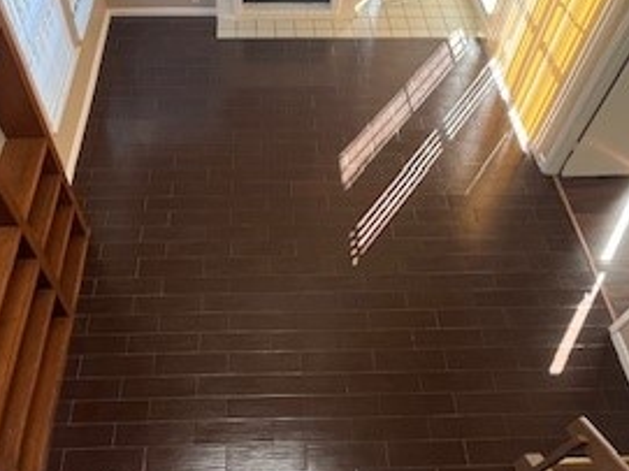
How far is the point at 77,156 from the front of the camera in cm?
435

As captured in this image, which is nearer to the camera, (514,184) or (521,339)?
(521,339)

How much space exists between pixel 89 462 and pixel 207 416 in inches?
23.9

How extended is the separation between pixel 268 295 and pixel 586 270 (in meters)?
2.02

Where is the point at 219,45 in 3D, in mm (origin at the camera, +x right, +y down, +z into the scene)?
(-841, -1680, 5262)

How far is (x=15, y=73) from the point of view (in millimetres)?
2671

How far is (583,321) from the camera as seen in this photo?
12.7ft

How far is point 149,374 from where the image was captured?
11.2ft

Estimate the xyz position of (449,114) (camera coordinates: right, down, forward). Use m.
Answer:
(1.06, -0.98, 4.96)

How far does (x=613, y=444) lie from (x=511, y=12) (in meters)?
3.27

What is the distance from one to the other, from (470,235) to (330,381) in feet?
4.63

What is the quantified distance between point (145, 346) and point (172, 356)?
169 millimetres

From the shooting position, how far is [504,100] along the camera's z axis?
200 inches

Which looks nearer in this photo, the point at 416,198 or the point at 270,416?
the point at 270,416

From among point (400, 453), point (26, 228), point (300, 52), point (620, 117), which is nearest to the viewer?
point (26, 228)

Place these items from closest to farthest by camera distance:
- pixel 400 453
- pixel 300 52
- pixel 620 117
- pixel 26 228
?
pixel 26 228, pixel 400 453, pixel 620 117, pixel 300 52

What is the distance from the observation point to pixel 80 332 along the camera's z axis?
11.6 feet

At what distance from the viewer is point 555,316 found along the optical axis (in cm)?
387

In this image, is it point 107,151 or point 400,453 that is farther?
point 107,151

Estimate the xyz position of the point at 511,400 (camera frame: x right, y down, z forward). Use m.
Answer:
(1.04, 0.85, 3.52)

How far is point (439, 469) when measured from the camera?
10.7 ft

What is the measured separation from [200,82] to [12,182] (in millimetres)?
2375

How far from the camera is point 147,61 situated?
5083mm
